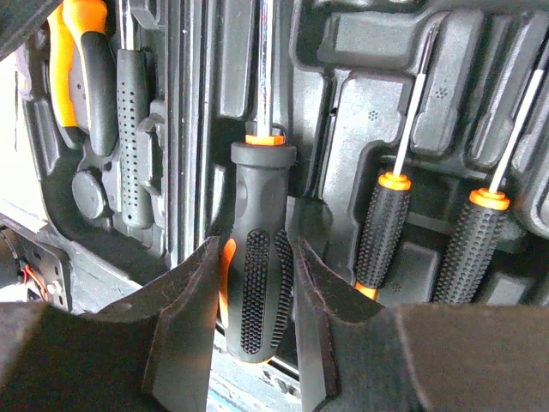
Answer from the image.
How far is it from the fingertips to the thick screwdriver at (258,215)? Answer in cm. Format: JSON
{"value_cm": 2.9}
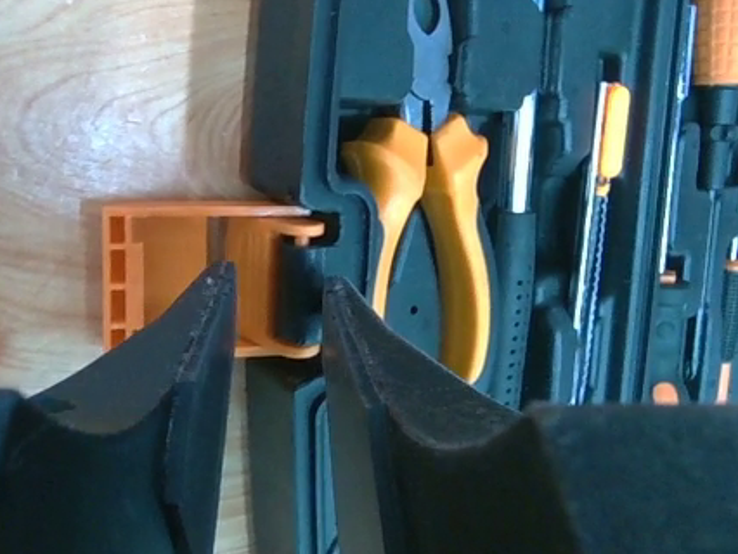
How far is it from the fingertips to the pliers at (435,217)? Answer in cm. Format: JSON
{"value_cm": 5.9}
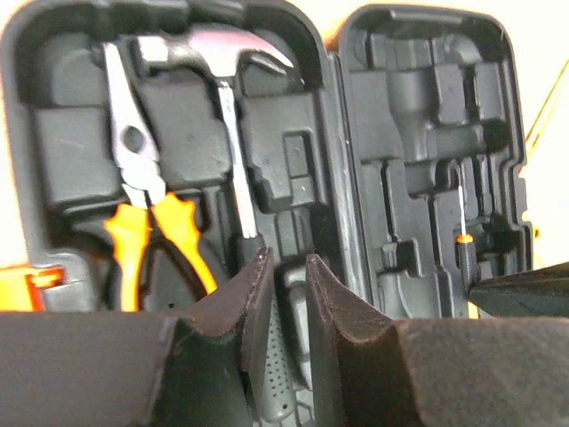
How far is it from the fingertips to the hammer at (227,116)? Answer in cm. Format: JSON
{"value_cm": 7.9}
